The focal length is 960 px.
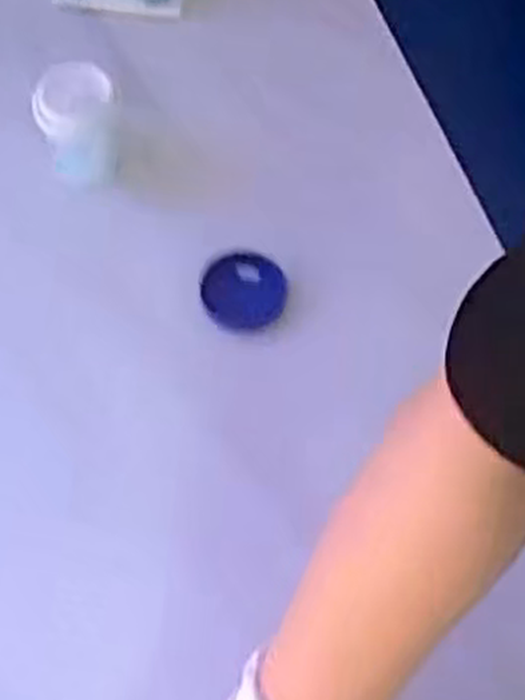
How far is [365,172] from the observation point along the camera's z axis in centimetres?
71.3

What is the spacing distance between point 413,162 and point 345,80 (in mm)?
90

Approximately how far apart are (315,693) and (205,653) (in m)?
0.134

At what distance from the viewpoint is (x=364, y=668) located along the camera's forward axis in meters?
0.447

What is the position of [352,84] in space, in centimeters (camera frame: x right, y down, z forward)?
(7.2, -21.1, 74.8)

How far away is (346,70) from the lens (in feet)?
2.492

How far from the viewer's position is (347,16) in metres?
0.799

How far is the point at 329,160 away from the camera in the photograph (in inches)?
28.18

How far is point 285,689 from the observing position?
1.456ft

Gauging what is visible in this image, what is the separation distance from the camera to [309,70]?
2.484 feet

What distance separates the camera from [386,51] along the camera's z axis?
0.770m

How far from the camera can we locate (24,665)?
1.807 feet

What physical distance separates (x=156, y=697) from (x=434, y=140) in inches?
17.12

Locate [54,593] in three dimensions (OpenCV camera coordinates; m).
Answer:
(-0.119, 0.136, 0.566)

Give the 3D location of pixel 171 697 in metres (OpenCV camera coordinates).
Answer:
(-0.051, 0.186, 0.553)
